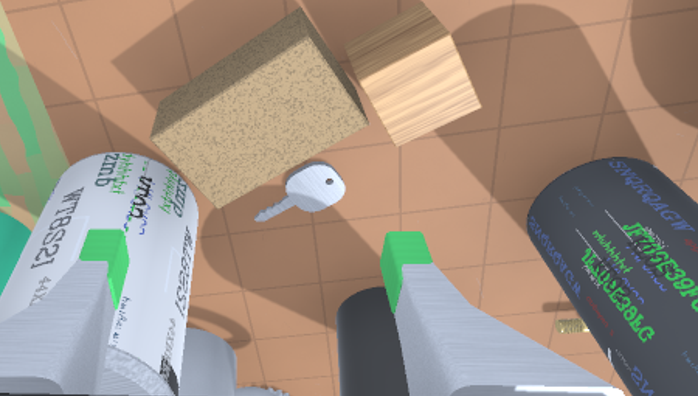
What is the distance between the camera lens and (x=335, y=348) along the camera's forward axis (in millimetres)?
350

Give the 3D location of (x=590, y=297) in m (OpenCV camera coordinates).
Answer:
(0.094, 0.039, 0.249)

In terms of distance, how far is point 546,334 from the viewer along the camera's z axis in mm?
366

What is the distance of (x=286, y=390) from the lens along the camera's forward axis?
373mm

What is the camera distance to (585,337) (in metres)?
0.37

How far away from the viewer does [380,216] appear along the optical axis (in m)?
0.28

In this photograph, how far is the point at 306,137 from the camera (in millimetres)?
206

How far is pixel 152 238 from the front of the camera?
200 millimetres

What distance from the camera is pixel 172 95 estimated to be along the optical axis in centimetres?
21.4
